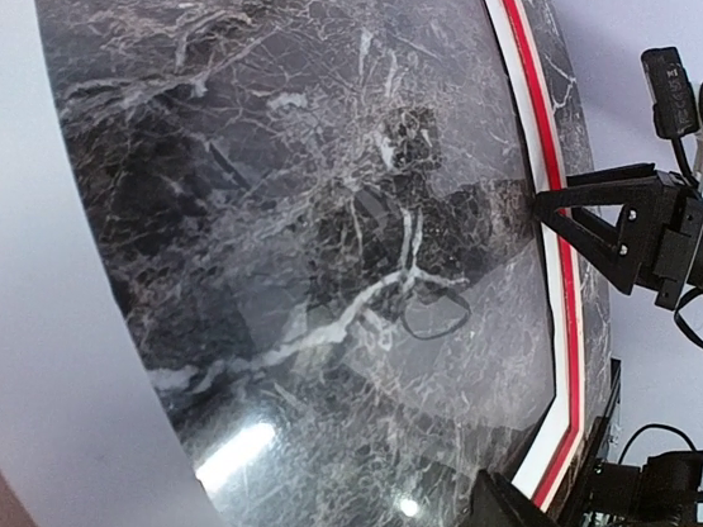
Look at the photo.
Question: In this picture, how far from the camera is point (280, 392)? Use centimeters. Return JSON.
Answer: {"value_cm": 12.2}

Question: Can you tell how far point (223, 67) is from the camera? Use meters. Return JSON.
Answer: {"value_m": 0.110}

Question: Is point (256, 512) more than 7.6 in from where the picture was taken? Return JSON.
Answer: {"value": false}

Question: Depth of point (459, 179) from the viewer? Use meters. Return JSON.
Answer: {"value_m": 0.200}

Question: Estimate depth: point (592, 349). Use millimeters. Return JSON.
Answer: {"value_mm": 406}

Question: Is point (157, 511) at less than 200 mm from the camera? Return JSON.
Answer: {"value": true}

